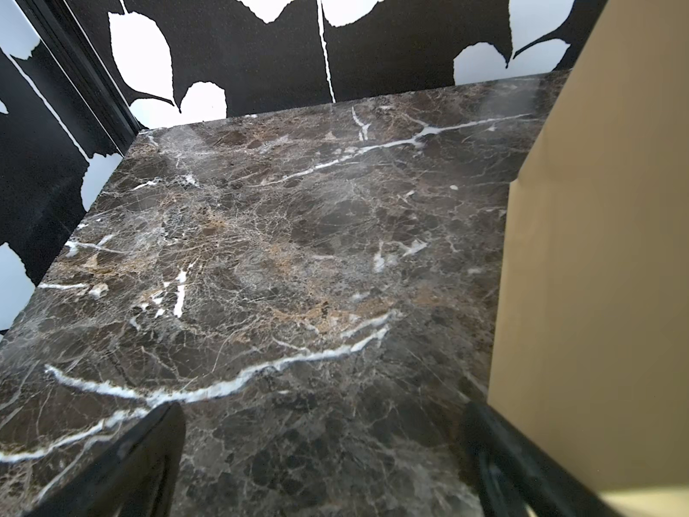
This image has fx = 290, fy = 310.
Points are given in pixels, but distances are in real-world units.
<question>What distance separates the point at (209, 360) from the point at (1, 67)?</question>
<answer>35.4 centimeters</answer>
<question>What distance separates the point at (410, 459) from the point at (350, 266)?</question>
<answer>11.3 centimeters</answer>
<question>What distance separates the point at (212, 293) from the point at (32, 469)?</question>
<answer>12.7 centimeters</answer>
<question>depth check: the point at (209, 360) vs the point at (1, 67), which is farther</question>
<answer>The point at (1, 67)</answer>
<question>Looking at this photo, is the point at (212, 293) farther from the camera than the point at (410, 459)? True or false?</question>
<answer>True</answer>
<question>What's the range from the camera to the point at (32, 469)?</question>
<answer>14.8 centimeters</answer>
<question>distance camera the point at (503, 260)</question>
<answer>20.3 centimeters</answer>
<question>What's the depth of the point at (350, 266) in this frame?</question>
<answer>21.2 centimeters</answer>
